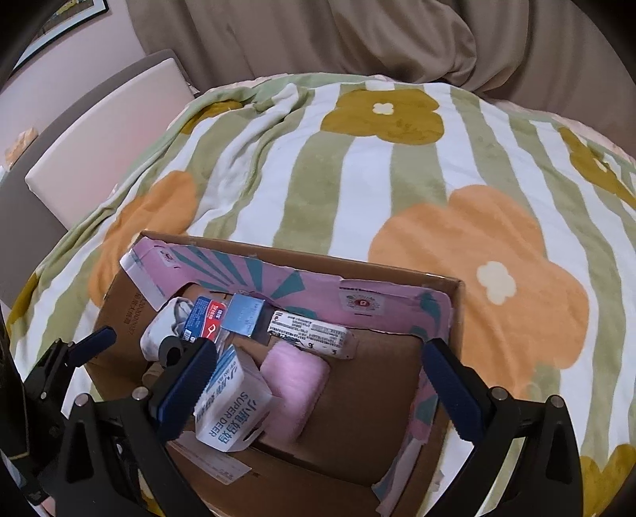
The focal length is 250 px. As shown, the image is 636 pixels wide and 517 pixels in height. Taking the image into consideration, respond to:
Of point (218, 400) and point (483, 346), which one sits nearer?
point (218, 400)

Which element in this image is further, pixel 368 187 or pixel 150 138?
pixel 150 138

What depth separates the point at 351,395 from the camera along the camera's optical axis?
18.6 centimetres

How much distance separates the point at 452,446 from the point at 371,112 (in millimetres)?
547

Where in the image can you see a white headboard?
(99, 134)

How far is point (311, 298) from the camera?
18.1 cm

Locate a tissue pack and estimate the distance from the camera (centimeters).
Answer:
(312, 333), 17.5 centimeters

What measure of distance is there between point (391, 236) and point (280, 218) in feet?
0.480

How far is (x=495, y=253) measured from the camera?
0.690 ft

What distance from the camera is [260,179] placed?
1.244 feet

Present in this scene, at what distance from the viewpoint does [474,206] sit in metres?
0.246

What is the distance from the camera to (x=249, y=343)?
9.20 inches

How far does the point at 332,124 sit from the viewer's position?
16.73 inches

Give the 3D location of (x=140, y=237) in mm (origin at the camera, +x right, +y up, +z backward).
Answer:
(-207, 38, -229)

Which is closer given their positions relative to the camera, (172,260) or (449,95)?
(172,260)

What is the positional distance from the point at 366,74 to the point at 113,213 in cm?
83.4

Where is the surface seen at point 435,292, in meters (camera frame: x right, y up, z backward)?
(0.065, -0.013, -0.124)

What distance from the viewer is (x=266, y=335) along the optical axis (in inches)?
8.97

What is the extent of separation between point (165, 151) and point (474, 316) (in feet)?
2.011

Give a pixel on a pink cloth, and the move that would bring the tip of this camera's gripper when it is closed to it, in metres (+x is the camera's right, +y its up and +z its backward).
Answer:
(295, 387), offset (-0.017, -0.055, -0.044)
